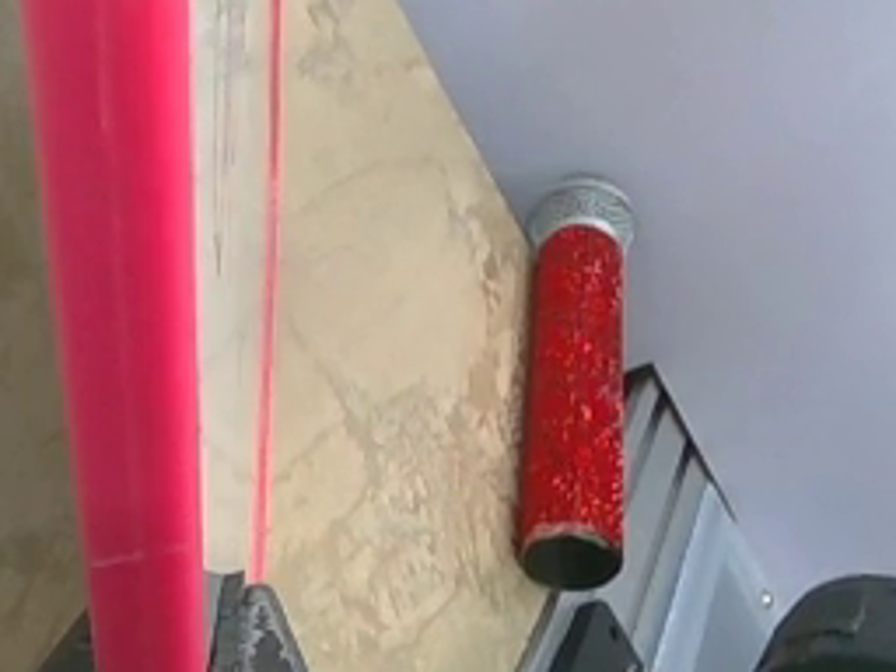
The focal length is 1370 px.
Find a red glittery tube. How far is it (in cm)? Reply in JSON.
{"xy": [582, 222], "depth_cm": 64.7}
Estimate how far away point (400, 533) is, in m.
0.471
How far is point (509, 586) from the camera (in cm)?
52.0
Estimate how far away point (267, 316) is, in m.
0.447
